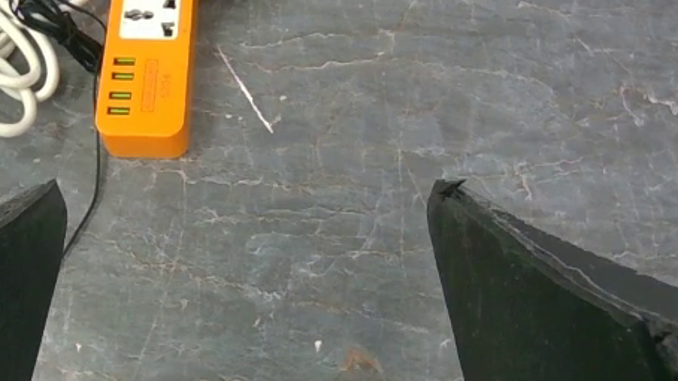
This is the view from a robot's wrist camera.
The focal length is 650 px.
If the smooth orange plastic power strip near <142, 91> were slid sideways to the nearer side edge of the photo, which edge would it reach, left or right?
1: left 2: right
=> 1: left
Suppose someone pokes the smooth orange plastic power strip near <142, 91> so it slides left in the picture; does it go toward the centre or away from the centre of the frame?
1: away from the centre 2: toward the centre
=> 1: away from the centre
